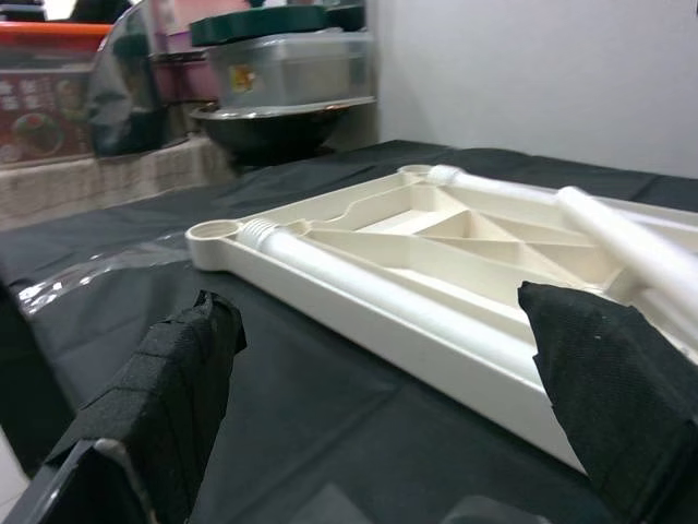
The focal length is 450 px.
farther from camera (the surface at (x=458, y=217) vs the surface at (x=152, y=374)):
the surface at (x=458, y=217)
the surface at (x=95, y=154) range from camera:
1.035 m
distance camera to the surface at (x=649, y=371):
0.066 m
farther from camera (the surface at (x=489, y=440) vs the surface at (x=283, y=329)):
the surface at (x=283, y=329)
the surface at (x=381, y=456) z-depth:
0.244 m
